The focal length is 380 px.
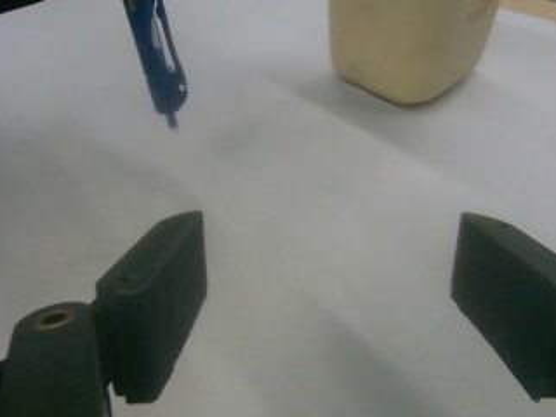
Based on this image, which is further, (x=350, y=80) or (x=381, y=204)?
(x=350, y=80)

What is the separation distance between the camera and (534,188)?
0.186m

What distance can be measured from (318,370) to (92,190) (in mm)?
160

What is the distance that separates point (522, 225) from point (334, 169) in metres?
0.097

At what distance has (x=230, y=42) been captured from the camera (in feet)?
1.063

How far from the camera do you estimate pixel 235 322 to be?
0.515 ft

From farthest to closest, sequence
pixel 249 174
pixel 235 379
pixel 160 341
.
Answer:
pixel 249 174 → pixel 235 379 → pixel 160 341

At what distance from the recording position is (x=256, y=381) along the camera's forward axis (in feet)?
0.462

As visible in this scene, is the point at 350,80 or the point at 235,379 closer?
the point at 235,379

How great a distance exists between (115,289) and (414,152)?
0.187 metres

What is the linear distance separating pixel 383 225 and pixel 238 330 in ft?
0.274

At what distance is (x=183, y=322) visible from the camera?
8.5cm

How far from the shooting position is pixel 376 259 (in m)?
0.169

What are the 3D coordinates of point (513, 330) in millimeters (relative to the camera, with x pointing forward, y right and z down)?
(75, 49, 25)

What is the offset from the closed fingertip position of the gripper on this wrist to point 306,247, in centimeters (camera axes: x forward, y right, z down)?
(6.6, -0.1, 1.2)

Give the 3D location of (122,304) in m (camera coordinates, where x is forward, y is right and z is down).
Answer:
(0.066, -0.026, 0.016)

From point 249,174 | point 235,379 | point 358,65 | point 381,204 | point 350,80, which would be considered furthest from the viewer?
point 350,80

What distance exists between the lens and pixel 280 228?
0.186m

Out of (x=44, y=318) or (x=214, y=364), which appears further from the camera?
(x=214, y=364)

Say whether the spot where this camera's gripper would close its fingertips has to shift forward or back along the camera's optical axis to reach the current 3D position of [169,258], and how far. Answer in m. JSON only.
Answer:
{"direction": "back", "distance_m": 0.034}

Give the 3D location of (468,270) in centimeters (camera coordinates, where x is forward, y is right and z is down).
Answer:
(9.1, 4.7, 1.5)

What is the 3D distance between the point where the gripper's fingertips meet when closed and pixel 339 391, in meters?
0.064

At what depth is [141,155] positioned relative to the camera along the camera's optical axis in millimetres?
235

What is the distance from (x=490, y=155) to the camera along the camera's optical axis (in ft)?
0.672

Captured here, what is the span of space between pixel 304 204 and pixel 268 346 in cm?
7.5

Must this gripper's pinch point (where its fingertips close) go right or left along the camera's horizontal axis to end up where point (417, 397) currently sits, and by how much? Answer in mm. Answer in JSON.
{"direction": "right", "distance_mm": 35}
